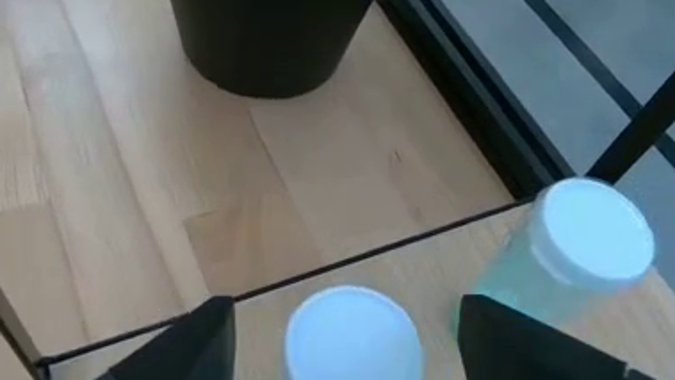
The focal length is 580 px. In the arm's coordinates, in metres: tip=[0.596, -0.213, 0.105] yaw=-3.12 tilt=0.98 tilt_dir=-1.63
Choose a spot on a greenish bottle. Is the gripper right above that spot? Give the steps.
Greenish bottle: at (346, 377)
Where the gripper would land: (357, 326)
Offset right in the image ≈ -0.002 m
Offset up in the image ≈ -0.010 m
Image right, in the arm's axes = (cos(yaw), sin(yaw)) = (cos(-3.12), sin(-3.12)) = (-1.000, -0.022)
Image up, in the arm's axes = (-sin(yaw), cos(yaw)) = (0.022, -1.000)
Move = offset right × image right + offset up × image up = -0.002 × (-1.000, -0.022) + (-0.010) × (0.022, -1.000) = (0.002, 0.010) m
New position = tip + move = (0.596, -0.213) + (0.002, 0.010) = (0.598, -0.203) m
Distance to move = √(0.002² + 0.010²) = 0.010 m
Lined up (within 0.02 m)? 0.010 < 0.02, so yes
